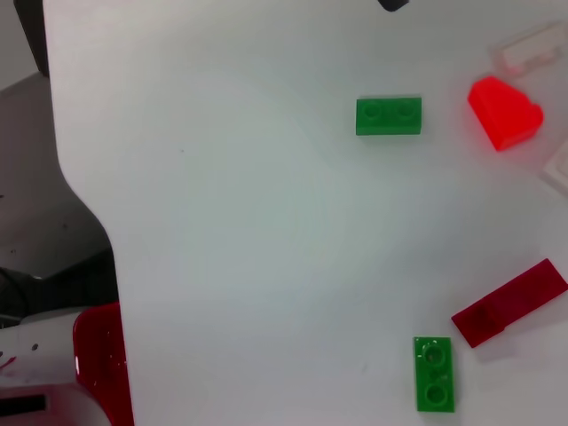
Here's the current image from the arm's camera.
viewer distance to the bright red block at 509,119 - 24.7 cm
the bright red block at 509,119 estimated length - 3.4 cm
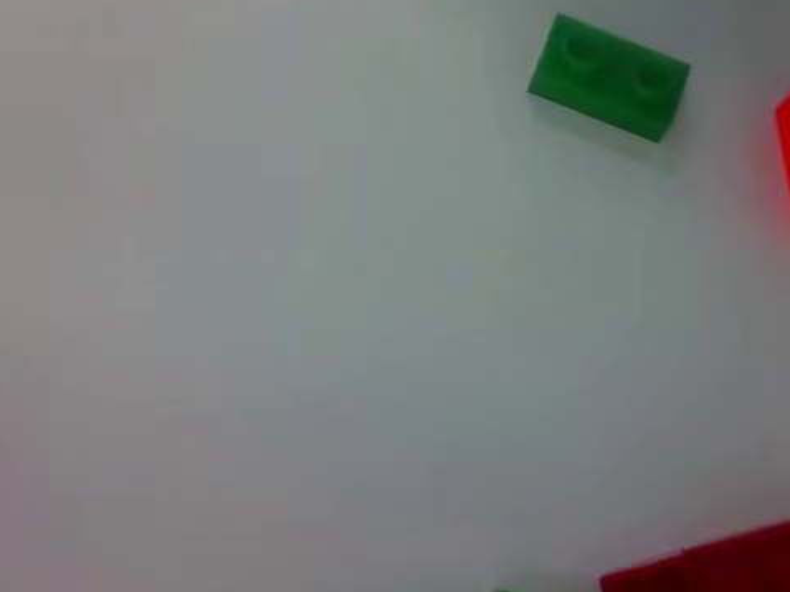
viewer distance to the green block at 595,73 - 21.1 cm
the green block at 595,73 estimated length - 3.1 cm
